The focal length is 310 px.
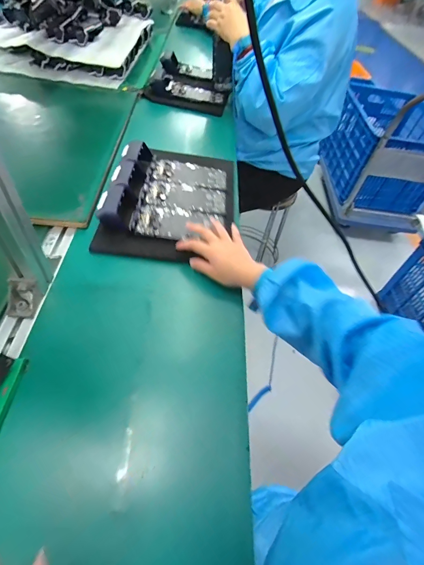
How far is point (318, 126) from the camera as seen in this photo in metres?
0.98

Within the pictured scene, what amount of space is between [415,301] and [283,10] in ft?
3.96

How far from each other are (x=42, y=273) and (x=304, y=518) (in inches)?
16.70

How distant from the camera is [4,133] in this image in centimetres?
91.7

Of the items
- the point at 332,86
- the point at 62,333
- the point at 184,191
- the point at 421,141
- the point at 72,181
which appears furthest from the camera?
the point at 421,141

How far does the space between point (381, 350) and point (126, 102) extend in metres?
1.01

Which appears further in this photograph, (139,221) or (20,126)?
(20,126)

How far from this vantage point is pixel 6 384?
35.7 cm

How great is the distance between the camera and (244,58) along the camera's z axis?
77.2cm

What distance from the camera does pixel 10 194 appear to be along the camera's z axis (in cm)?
34.4

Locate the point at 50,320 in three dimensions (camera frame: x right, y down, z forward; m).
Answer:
(-0.231, 0.054, 0.437)

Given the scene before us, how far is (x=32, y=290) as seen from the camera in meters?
0.43

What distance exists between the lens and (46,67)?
0.92 m

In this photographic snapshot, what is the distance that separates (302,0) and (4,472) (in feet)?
3.65

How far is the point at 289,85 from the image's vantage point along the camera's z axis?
781 millimetres

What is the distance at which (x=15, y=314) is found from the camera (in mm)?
427

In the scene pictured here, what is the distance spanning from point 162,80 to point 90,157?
1.095 feet

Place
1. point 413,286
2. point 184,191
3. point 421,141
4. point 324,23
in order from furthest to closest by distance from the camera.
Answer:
point 421,141 > point 413,286 > point 324,23 > point 184,191

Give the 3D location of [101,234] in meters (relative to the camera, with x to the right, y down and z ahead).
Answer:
(-0.188, -0.082, 0.520)

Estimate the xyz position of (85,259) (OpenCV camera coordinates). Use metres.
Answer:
(-0.208, -0.039, 0.503)

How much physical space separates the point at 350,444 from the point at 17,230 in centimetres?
40.4

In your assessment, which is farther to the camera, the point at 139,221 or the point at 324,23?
the point at 324,23

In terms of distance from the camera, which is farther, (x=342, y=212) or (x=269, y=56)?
(x=342, y=212)
